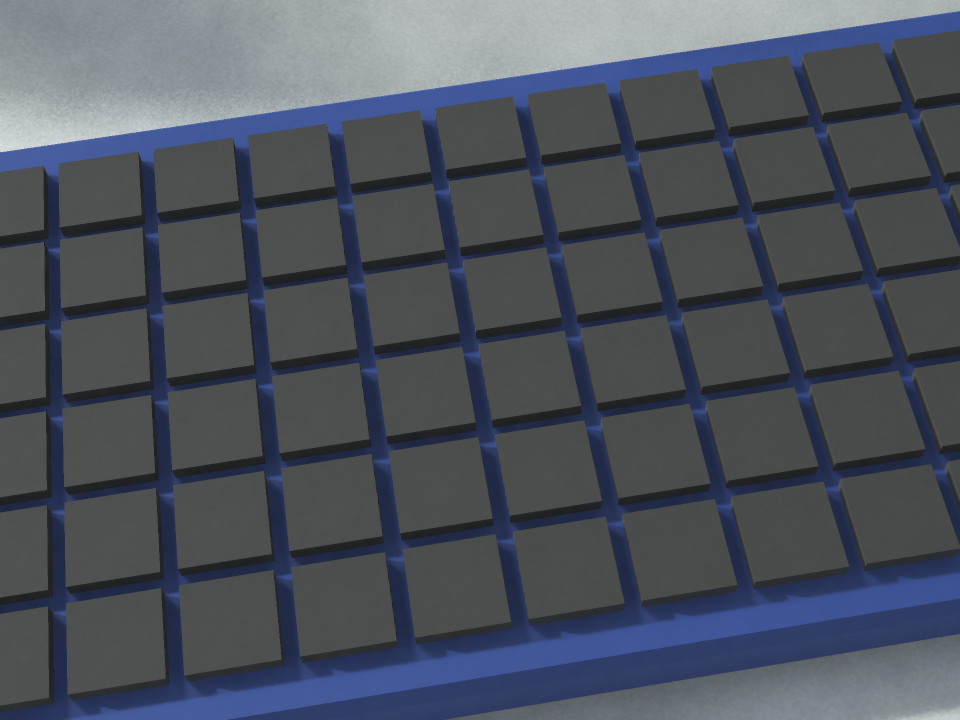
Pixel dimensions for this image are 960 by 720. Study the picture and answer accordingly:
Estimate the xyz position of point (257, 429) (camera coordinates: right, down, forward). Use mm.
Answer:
(-40, 12, 272)

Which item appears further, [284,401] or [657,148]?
[657,148]

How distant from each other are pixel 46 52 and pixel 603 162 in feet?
0.44

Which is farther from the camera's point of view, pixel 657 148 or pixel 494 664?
pixel 657 148

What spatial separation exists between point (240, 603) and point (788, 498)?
94 mm

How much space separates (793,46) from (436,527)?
13.1cm

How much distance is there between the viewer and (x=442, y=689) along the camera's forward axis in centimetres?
25.0

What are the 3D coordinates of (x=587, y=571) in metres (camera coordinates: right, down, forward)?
(0.018, 0.035, 0.256)

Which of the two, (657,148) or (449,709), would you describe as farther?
(657,148)

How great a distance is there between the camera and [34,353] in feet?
0.93

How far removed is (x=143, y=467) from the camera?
0.884ft

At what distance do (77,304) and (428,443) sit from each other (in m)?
0.07

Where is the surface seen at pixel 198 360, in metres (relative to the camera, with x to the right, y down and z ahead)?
(-0.052, 0.000, 0.280)

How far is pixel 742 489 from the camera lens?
10.46 inches

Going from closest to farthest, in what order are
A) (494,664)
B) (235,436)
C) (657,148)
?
1. (494,664)
2. (235,436)
3. (657,148)

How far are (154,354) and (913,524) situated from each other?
139 mm

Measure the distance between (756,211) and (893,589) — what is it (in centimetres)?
8.0

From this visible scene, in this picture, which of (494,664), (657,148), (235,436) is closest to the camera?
(494,664)

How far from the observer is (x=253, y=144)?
1.004 feet

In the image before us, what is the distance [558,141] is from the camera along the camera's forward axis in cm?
30.3

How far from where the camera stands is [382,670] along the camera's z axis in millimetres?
251

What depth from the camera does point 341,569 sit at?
258mm

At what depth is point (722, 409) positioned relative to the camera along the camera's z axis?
0.888 ft
